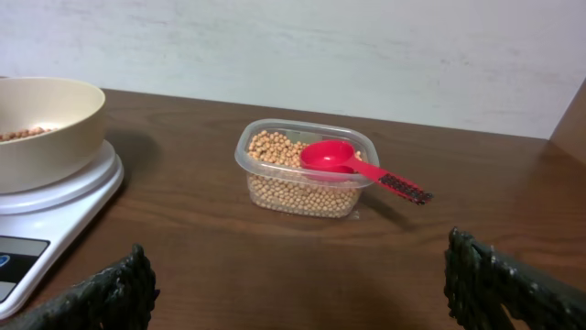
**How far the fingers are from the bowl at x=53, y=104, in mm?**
400 millimetres

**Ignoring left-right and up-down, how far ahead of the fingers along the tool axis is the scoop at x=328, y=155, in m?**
0.242 metres

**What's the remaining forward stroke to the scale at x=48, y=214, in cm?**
16.2 centimetres

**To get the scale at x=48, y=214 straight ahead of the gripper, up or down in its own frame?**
down

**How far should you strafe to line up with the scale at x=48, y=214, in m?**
left 0.232 metres

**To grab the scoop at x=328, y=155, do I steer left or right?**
right

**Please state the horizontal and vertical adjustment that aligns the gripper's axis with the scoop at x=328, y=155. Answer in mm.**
right 42 millimetres / down 61 millimetres

